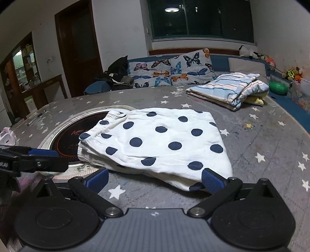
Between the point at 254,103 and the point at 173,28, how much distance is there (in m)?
2.625

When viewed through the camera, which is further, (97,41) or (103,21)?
(97,41)

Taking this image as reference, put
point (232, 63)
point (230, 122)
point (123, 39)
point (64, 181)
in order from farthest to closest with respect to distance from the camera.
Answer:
point (123, 39) > point (232, 63) > point (230, 122) > point (64, 181)

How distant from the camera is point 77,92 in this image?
257.9 cm

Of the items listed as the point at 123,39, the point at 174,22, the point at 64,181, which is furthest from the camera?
the point at 174,22

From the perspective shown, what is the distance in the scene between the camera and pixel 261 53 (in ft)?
5.982

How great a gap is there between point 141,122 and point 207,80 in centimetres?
173.2

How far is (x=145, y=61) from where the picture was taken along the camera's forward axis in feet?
5.972

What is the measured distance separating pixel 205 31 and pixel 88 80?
8.035 ft

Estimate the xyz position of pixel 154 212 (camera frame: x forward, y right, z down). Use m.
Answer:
(0.054, 0.000, 0.032)

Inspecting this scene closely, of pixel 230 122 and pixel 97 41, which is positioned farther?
pixel 97 41

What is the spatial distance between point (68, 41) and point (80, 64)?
590mm

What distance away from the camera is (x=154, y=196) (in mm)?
181

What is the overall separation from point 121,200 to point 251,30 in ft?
10.988

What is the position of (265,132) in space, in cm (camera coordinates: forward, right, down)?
(25.8, 24.9, -0.6)

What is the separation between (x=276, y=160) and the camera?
0.188 metres

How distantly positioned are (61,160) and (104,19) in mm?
2401

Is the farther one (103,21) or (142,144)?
(103,21)

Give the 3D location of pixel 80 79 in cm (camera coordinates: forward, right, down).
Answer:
(244.4, -148.5, -110.7)

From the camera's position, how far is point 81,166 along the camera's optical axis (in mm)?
245

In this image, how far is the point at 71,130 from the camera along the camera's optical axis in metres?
0.380

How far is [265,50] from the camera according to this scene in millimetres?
1663

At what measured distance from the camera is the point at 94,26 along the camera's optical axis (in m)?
1.696
